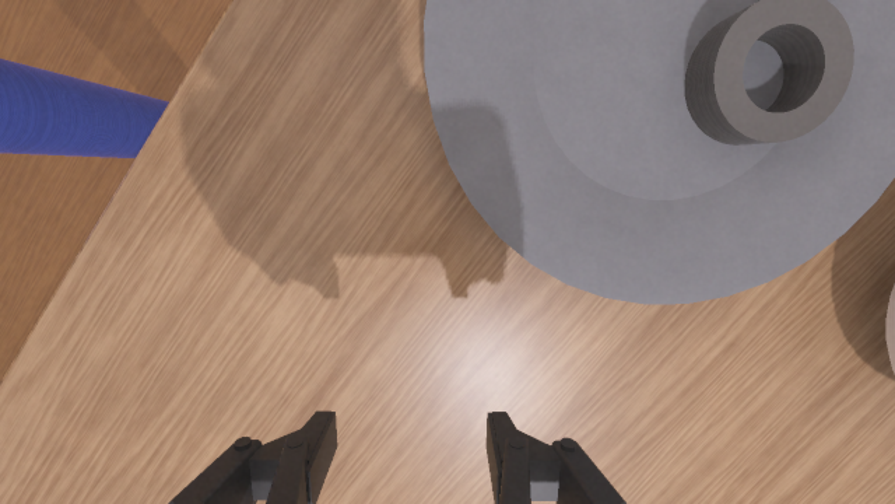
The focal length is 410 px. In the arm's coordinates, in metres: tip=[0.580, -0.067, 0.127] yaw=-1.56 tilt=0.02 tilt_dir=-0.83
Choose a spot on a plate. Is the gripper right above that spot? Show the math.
Plate: at (631, 153)
Spot straight below the gripper: (419, 351)
Gap right in the picture: about 0.094 m
Gap up in the picture: about 0.096 m
Picture right, in the arm's axes = (cos(yaw), sin(yaw)) = (cos(-1.56), sin(-1.56)) = (0.011, -1.000)
Picture up, in the arm's axes = (-sin(yaw), cos(yaw)) = (1.000, 0.011)
Move = gap right * picture right + gap up * picture up = 0.094 * (0.011, -1.000) + 0.096 * (1.000, 0.011) = (0.097, -0.093) m
New position = tip + move = (0.580, -0.067) + (0.097, -0.093) = (0.677, -0.160) m
Distance to move = sqrt(0.097^2 + (-0.093)^2) = 0.134 m
Lined up (within 0.02 m)? 0.134 >= 0.02, so no
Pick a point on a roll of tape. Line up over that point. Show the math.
Roll of tape: at (806, 72)
Spot straight below the gripper: (419, 351)
Gap right in the picture: about 0.156 m
Gap up in the picture: about 0.128 m
Picture right, in the arm's axes = (cos(yaw), sin(yaw)) = (cos(-1.56), sin(-1.56)) = (0.011, -1.000)
Picture up, in the arm's axes = (-sin(yaw), cos(yaw)) = (1.000, 0.011)
Move = gap right * picture right + gap up * picture up = 0.156 * (0.011, -1.000) + 0.128 * (1.000, 0.011) = (0.130, -0.155) m
New position = tip + move = (0.580, -0.067) + (0.130, -0.155) = (0.710, -0.222) m
Distance to move = sqrt(0.130^2 + (-0.155)^2) = 0.202 m
Lined up before the move (within 0.02 m)? 0.202 >= 0.02, so no
